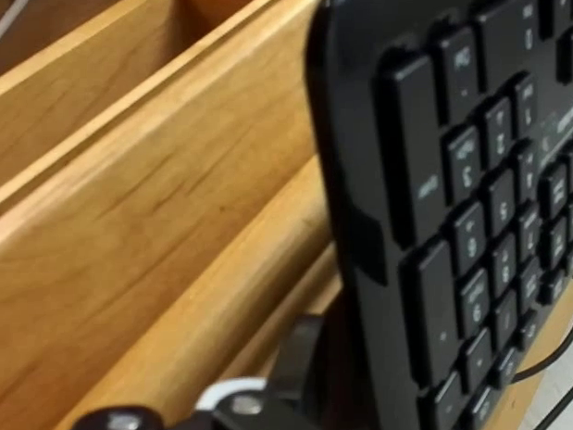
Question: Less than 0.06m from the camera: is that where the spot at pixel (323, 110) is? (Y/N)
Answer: N

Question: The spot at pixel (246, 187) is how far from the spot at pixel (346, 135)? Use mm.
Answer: Around 90mm

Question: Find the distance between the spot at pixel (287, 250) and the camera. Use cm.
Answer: Around 16.5cm

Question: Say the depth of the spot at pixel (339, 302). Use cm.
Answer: Around 16.7cm

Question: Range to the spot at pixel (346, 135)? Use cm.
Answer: Around 11.4cm

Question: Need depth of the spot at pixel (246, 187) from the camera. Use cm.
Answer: Around 20.1cm

